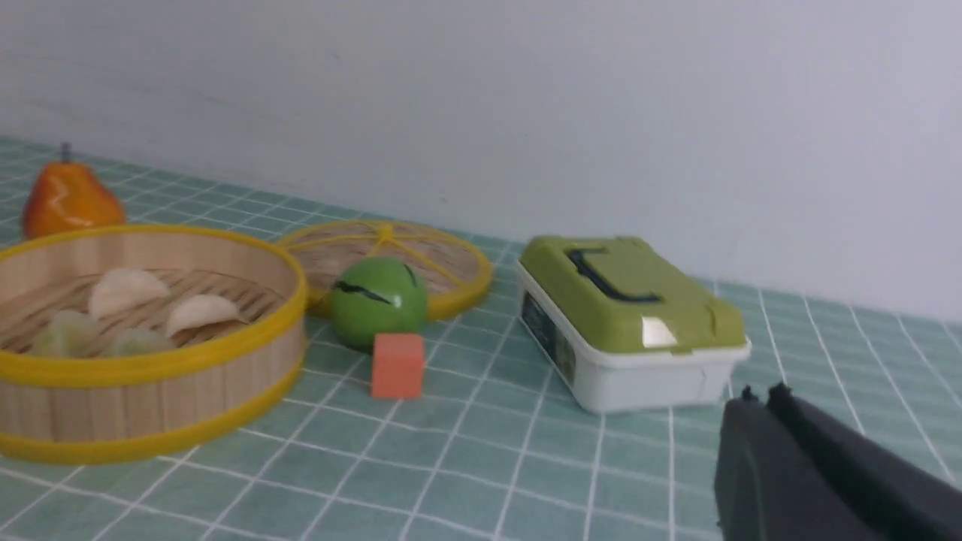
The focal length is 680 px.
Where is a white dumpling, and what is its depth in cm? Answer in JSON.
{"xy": [128, 288], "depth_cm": 49.7}
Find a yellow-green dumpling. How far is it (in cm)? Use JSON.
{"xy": [62, 340], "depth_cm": 41.9}
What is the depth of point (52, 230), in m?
0.581
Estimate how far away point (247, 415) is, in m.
0.442
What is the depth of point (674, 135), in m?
0.723
